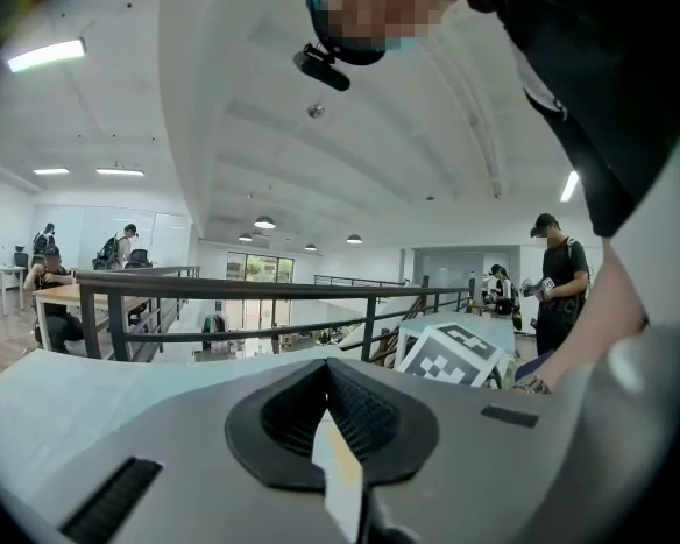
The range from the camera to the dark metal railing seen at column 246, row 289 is 0.71 m.
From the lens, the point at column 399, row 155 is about 3.25 m away.
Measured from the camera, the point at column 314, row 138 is 2.86 m away.
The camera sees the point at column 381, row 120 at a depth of 2.40 m.
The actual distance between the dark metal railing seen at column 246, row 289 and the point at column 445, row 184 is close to 5.17 m.
